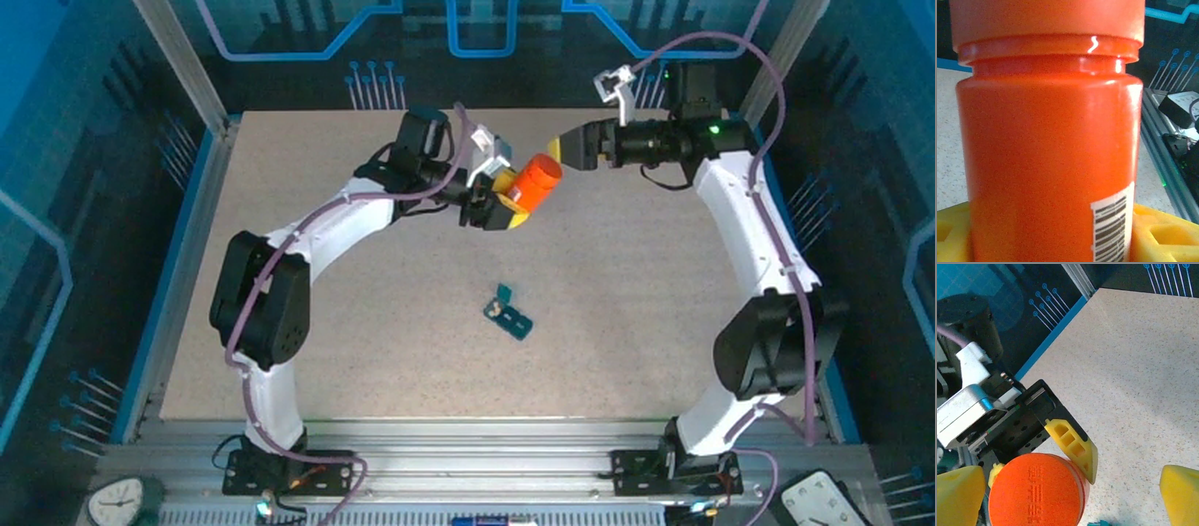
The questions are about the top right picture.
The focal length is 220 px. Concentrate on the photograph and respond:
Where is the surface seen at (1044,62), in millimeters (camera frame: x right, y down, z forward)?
(-5, -15, 49)

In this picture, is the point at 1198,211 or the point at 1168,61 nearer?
the point at 1198,211

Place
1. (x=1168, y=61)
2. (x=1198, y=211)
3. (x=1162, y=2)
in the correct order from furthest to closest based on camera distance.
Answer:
(x=1168, y=61)
(x=1162, y=2)
(x=1198, y=211)

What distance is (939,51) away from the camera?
22.81 inches

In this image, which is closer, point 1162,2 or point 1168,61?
point 1162,2

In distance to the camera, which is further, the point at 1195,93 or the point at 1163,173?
the point at 1195,93

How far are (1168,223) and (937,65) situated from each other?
66.4 cm

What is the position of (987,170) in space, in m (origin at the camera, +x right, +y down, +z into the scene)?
(-0.019, 0.010, 0.053)

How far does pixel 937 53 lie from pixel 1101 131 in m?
0.680

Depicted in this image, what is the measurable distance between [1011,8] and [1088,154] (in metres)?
0.035

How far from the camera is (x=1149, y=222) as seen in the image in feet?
0.231

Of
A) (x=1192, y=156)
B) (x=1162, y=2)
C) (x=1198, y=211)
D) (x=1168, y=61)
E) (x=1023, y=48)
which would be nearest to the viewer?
(x=1023, y=48)

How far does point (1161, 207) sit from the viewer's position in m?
0.397

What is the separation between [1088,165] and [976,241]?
1.55 inches

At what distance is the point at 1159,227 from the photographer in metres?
0.069

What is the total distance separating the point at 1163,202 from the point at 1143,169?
0.234 feet

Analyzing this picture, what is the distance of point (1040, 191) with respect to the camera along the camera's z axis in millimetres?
51

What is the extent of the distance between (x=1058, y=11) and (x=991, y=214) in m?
0.050

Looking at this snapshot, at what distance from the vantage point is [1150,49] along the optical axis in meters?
0.632

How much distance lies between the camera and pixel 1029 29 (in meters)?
0.046

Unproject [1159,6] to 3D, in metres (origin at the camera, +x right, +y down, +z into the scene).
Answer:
(0.223, -0.305, 0.561)

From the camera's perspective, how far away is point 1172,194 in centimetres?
44.3

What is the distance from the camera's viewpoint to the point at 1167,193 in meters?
0.444
